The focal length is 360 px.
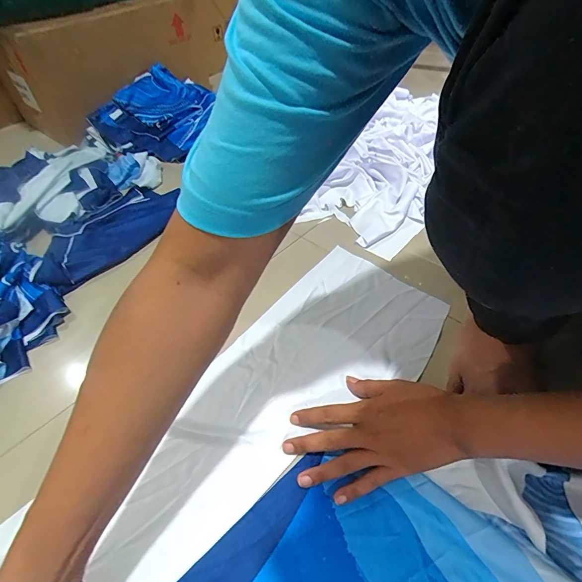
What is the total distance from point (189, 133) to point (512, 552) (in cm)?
101.0

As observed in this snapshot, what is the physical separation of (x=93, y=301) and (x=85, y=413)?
0.40m

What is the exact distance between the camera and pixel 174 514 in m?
0.38

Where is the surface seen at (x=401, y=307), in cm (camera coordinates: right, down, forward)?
(16.8, 2.5, 54.4)

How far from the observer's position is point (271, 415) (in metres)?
0.44

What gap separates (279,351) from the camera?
1.655 feet

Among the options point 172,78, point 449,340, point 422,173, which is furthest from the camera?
point 172,78

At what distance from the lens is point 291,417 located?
0.43 metres

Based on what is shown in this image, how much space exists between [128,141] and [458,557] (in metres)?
1.03

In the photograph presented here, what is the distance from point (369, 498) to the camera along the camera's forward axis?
374 millimetres

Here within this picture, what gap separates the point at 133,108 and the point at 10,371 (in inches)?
28.20

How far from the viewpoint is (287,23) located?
18.5 centimetres

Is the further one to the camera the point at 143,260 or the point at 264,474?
the point at 143,260

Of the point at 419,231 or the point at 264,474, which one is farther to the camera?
the point at 419,231

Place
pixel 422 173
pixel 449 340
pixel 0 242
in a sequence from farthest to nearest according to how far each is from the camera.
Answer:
pixel 422 173, pixel 0 242, pixel 449 340

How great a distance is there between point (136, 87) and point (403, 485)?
1.07 m

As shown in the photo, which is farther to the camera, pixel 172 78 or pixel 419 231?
pixel 172 78

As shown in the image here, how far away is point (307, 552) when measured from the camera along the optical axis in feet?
1.14

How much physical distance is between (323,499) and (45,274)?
1.790ft

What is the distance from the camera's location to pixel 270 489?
0.39 meters

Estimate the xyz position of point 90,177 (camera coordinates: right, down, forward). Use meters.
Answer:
(-0.441, -0.251, 0.791)

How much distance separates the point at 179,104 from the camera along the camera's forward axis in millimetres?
973

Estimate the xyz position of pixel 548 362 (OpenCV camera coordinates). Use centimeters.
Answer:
(28.3, 7.9, 39.5)
